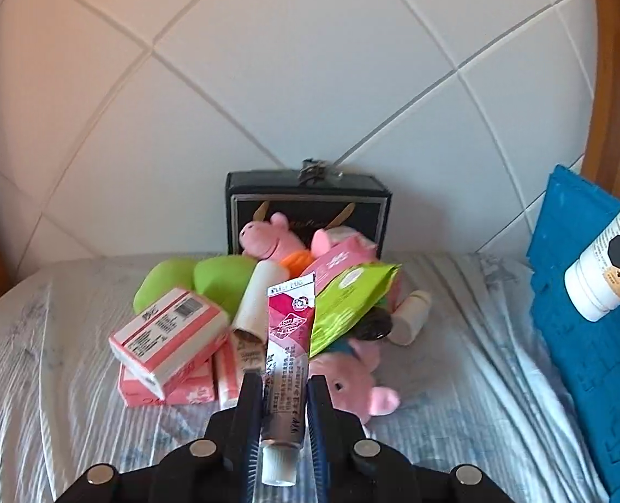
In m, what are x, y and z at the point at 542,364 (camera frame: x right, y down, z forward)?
(0.397, 0.171, 0.442)

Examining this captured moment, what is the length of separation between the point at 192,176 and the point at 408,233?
47.4 cm

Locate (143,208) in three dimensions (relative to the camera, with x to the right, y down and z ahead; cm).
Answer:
(-32.8, -9.5, 61.2)

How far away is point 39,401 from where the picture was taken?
0.309m

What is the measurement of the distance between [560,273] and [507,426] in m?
0.271

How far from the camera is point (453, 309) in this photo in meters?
0.566

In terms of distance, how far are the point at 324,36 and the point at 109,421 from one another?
68.9 cm

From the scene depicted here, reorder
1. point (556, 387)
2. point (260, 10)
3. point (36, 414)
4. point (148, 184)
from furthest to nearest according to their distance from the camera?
point (148, 184)
point (260, 10)
point (556, 387)
point (36, 414)

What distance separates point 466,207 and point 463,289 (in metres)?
0.217

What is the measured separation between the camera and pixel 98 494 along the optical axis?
4.2 centimetres

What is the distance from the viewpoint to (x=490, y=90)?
0.605m

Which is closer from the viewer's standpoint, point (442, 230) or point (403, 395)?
point (403, 395)

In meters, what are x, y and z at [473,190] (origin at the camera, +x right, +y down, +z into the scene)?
(0.383, -0.153, 0.715)

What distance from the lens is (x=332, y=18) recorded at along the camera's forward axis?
50.8cm

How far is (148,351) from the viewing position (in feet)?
0.985

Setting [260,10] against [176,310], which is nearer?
[176,310]

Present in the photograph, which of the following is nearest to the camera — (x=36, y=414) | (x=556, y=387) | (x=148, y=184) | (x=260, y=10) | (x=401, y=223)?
(x=36, y=414)

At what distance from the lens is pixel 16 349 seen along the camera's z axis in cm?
37.5

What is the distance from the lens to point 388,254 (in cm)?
73.0

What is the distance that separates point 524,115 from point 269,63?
0.590 metres

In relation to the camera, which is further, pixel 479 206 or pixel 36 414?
pixel 479 206

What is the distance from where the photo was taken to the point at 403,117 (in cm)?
61.8

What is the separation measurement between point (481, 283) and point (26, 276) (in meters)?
1.061
